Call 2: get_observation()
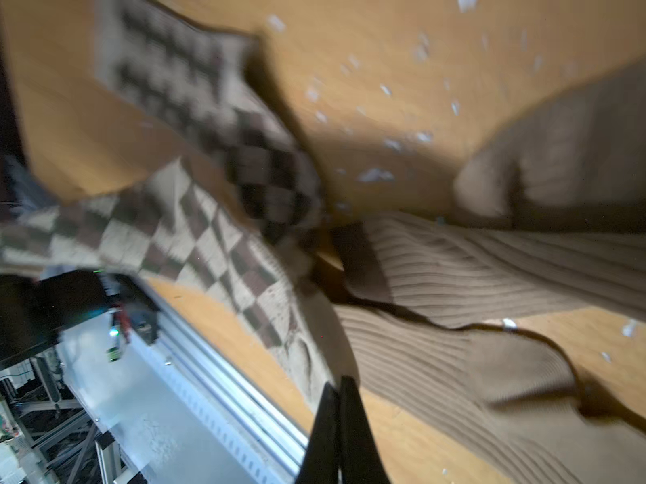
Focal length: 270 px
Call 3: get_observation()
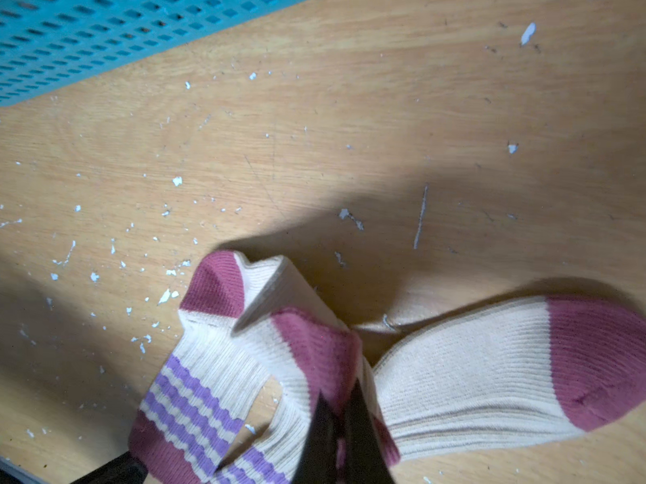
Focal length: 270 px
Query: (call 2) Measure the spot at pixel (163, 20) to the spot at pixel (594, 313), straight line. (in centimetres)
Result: 30.4 centimeters
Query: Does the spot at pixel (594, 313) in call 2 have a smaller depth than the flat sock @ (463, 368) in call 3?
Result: yes
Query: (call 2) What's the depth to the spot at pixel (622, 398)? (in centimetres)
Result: 11.9 centimeters
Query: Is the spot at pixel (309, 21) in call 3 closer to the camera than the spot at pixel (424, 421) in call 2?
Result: yes
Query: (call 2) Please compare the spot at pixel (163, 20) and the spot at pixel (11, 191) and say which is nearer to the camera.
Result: the spot at pixel (163, 20)
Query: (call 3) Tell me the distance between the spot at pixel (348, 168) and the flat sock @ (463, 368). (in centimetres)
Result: 11.7 centimeters
